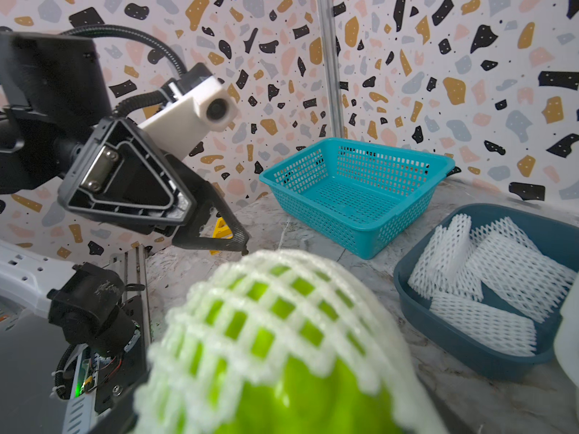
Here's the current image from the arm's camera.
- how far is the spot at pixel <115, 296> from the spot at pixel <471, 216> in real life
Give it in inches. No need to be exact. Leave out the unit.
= 23
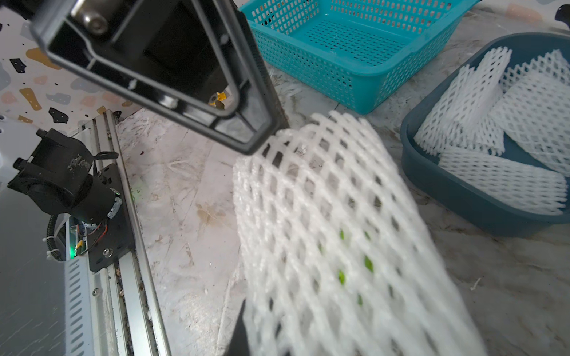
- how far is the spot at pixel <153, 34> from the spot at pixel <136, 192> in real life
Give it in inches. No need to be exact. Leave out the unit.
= 16
